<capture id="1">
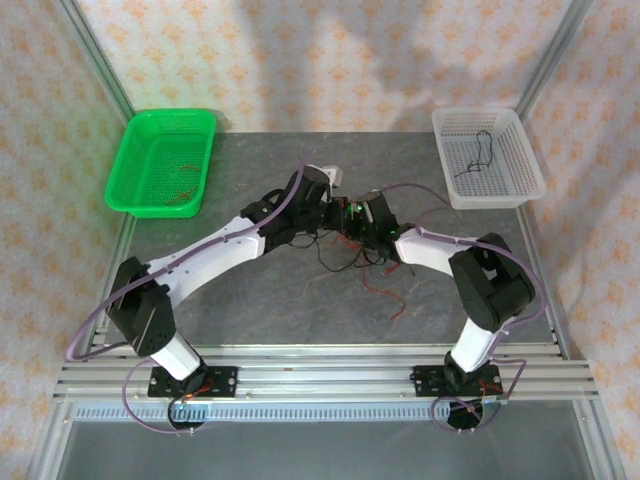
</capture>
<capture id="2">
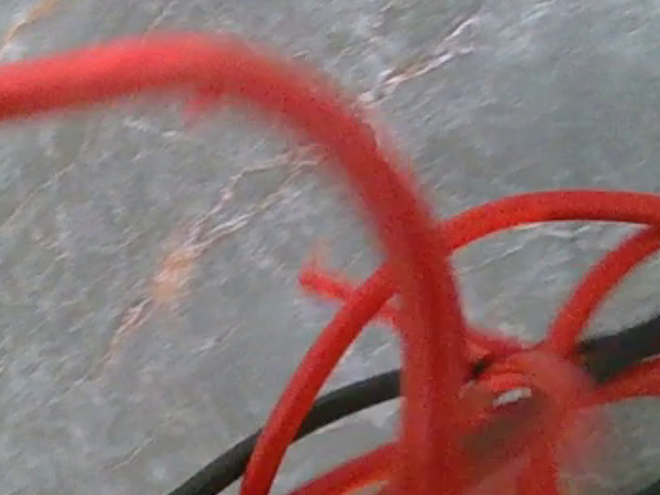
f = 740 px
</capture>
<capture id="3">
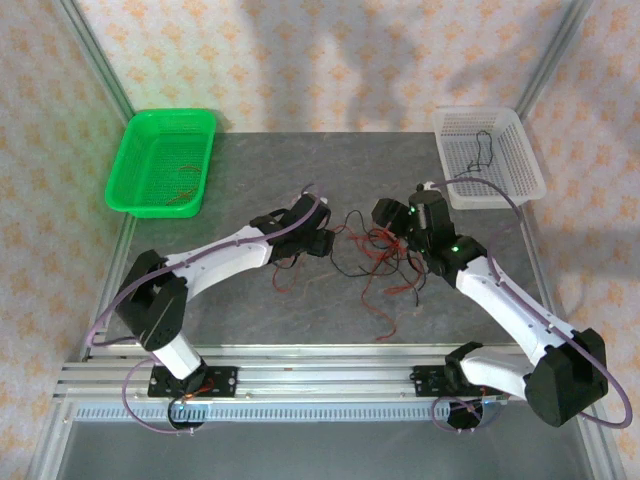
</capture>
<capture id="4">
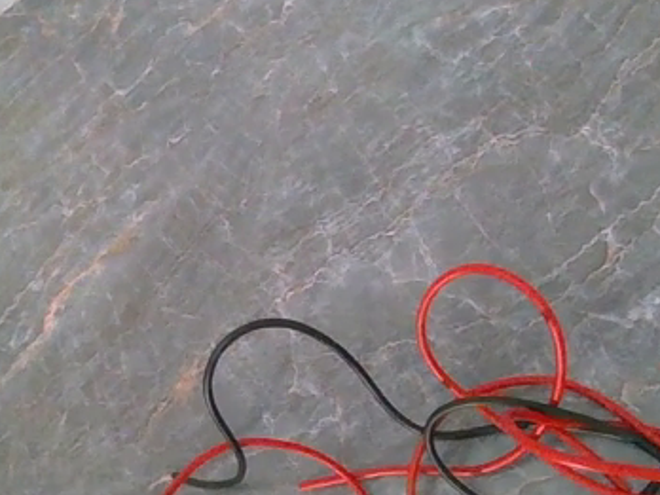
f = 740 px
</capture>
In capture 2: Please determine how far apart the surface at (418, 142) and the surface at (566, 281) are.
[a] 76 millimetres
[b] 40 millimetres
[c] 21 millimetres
b
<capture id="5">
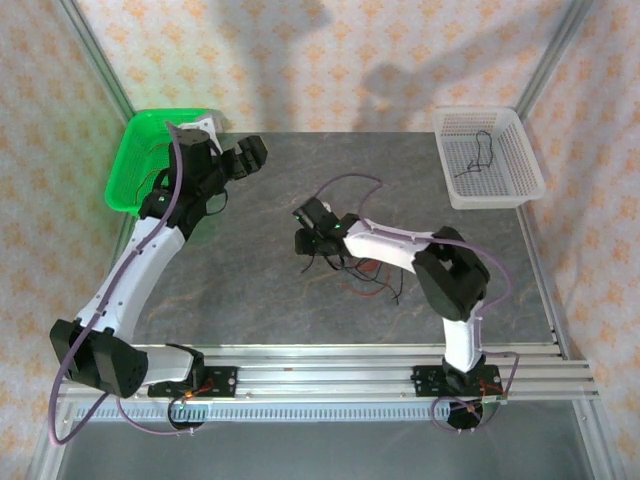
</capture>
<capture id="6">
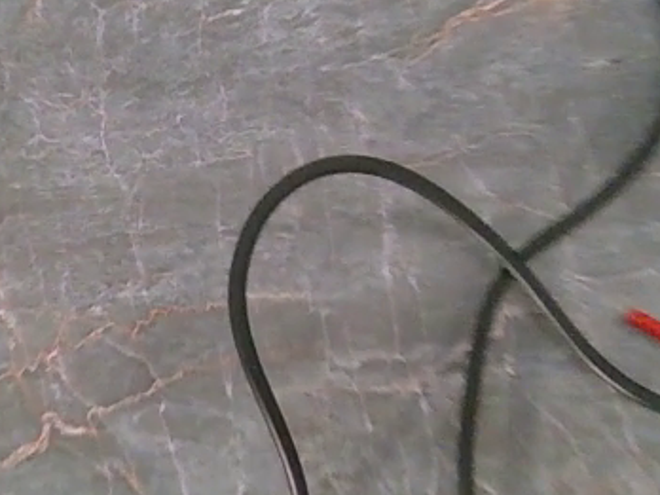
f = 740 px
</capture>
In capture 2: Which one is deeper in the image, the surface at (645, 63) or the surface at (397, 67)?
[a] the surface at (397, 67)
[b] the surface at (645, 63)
a
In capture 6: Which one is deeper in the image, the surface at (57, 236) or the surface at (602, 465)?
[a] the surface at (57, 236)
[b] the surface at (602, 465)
a
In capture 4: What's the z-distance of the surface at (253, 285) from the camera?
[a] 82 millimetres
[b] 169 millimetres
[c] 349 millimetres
c
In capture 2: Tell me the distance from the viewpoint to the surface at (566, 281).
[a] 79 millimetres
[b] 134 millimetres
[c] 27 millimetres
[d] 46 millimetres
b
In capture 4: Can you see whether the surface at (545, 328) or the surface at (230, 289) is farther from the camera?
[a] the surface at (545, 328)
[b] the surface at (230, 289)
b
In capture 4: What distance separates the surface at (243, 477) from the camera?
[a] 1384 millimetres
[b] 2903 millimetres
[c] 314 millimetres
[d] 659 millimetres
c
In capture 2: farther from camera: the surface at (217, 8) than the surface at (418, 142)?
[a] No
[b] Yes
b
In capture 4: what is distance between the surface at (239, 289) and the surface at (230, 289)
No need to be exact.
6 millimetres
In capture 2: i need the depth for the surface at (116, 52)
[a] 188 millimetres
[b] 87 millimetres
a
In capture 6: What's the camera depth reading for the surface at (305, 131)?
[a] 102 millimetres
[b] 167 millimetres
b
